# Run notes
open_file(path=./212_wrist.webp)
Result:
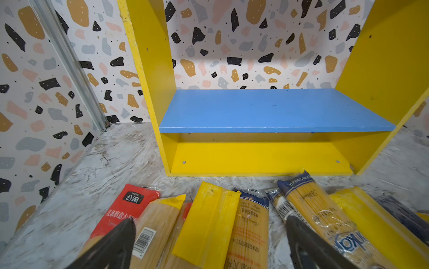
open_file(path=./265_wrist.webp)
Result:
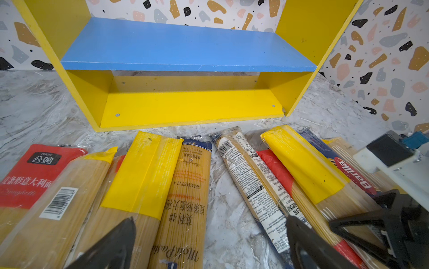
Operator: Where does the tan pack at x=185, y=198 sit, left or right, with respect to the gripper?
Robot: left
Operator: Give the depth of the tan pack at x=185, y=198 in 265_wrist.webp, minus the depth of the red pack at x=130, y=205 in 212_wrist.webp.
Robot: -6.5 centimetres
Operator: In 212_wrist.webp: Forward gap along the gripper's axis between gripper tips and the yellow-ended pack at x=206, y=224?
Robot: 11.2 centimetres
